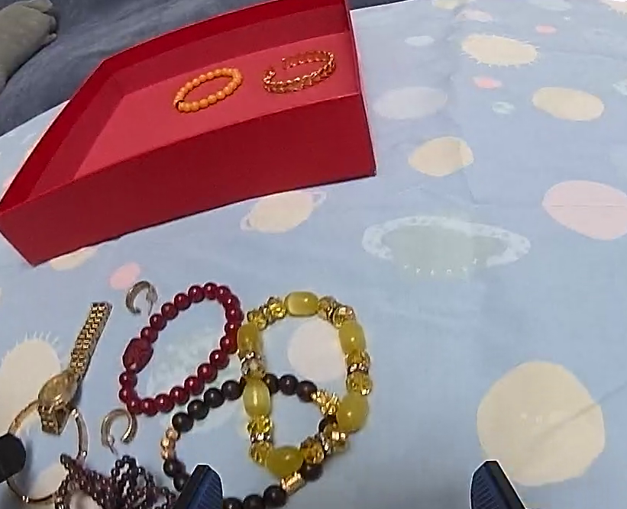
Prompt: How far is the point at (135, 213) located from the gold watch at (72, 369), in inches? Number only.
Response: 3.8

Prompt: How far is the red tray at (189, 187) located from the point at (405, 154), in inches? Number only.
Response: 4.7

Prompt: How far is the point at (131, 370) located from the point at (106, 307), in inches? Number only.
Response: 2.0

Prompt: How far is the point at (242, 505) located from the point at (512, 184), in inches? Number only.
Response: 7.5

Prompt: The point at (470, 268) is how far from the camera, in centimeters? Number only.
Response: 19.1

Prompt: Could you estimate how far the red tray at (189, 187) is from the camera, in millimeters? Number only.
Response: 252

